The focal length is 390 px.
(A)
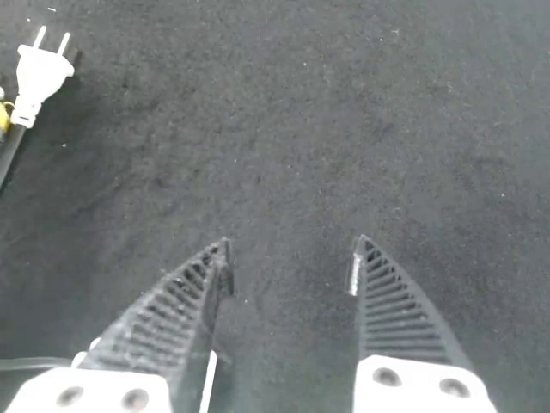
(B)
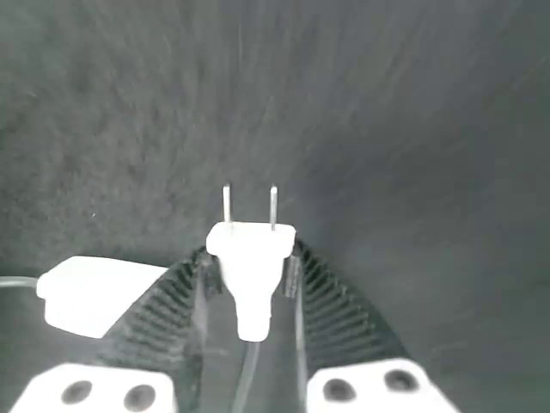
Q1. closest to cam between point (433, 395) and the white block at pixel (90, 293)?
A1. point (433, 395)

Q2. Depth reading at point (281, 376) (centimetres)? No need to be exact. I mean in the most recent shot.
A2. Close to 18cm.

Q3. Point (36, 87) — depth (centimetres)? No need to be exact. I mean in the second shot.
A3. It's 15cm away.

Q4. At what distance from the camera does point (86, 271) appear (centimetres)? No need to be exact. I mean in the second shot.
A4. About 16cm from the camera.

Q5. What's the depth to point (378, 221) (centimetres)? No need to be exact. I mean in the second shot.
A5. I'd estimate 16cm.

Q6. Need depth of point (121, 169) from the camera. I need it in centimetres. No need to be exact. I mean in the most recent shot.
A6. Roughly 16cm.

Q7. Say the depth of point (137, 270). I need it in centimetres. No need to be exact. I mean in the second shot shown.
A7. 16cm from the camera.

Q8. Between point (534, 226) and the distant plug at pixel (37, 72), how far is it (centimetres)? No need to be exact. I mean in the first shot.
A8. About 26cm apart.

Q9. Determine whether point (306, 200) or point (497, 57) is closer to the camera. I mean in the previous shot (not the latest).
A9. Point (306, 200) is closer to the camera.

